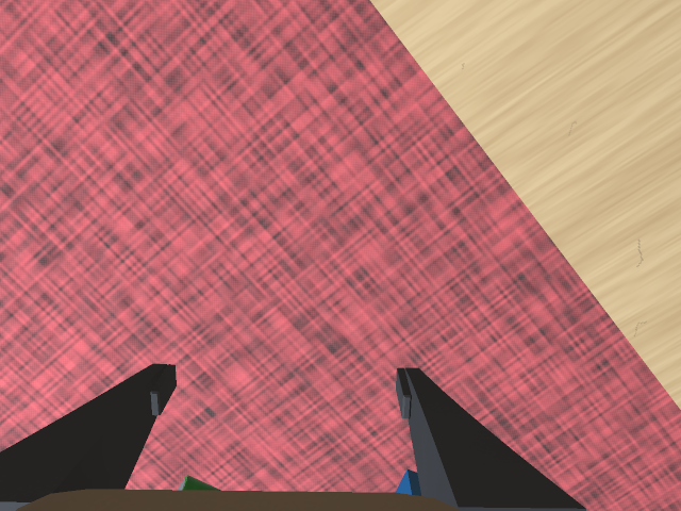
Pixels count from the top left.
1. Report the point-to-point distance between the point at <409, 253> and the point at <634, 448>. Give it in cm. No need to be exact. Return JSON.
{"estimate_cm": 12}
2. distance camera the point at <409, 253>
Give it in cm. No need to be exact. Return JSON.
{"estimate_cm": 20}
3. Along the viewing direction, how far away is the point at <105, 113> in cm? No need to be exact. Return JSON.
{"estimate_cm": 18}
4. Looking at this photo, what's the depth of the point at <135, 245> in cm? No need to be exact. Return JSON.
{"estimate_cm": 20}
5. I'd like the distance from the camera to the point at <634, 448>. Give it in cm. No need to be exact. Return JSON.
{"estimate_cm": 22}
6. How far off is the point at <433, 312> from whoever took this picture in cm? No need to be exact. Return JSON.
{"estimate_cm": 20}
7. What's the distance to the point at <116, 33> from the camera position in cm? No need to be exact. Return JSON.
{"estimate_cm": 18}
